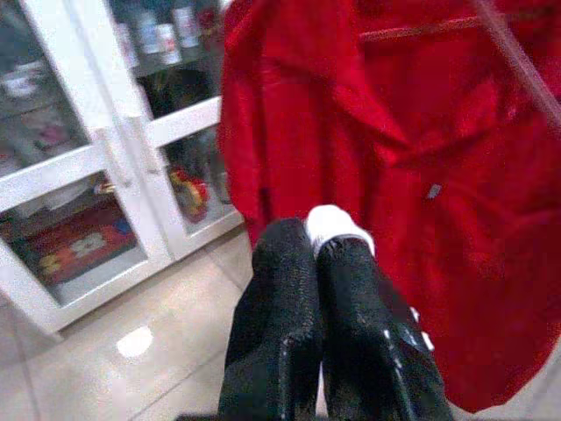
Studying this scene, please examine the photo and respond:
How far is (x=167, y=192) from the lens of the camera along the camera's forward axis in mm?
900

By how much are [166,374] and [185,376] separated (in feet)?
0.158

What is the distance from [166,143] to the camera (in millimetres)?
818

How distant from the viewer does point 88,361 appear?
882 millimetres

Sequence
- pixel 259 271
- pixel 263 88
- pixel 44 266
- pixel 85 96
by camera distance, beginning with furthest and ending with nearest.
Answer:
pixel 44 266 > pixel 85 96 > pixel 263 88 > pixel 259 271

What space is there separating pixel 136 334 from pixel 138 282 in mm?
143

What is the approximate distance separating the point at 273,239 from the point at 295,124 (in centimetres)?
27.1

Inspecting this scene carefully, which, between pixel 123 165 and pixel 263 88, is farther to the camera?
pixel 123 165

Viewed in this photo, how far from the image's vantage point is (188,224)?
1061 mm

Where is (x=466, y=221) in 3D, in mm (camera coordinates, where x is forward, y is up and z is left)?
(322, -9, -167)

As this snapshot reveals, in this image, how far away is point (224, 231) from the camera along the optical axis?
1152mm

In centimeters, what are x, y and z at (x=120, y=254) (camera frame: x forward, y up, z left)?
(101.2, -12.4, 46.6)

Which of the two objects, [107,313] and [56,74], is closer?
[56,74]

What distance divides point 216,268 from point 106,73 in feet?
1.988

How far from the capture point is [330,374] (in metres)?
0.068

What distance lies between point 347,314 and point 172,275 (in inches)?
42.10

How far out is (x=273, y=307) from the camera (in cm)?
6.3

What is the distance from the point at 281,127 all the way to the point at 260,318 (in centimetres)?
29.3

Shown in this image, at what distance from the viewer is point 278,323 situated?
0.060m

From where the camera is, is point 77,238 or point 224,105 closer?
point 224,105

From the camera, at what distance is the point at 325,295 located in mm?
72

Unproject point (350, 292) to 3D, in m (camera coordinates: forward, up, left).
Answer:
(0.065, -0.015, -0.012)

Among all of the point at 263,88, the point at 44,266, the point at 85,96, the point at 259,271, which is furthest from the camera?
the point at 44,266
